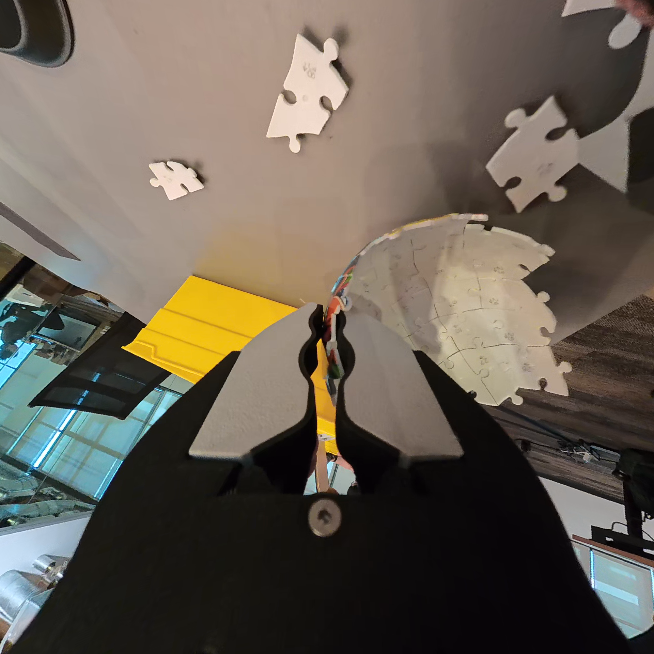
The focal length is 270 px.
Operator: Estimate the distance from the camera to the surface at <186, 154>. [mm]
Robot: ~162 millimeters
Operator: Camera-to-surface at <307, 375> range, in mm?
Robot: ~86 millimeters
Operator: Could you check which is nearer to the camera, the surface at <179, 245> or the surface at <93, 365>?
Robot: the surface at <179, 245>
